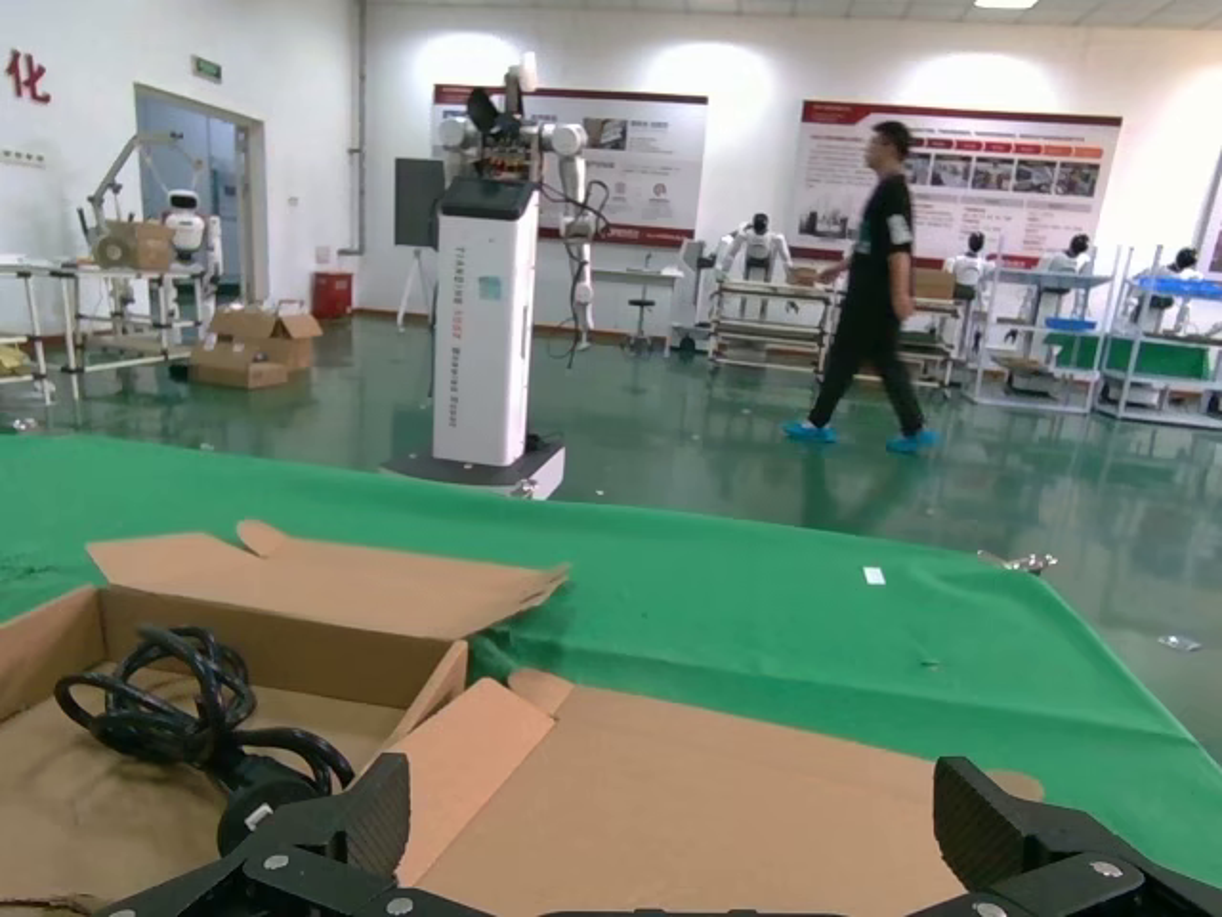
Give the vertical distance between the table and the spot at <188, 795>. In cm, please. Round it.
About 0 cm.

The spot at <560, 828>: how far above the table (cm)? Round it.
About 2 cm.

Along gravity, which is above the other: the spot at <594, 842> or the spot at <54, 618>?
The spot at <54, 618>.

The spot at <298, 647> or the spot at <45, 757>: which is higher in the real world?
The spot at <298, 647>.

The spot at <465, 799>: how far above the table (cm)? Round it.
About 3 cm.

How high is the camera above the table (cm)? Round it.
About 28 cm.

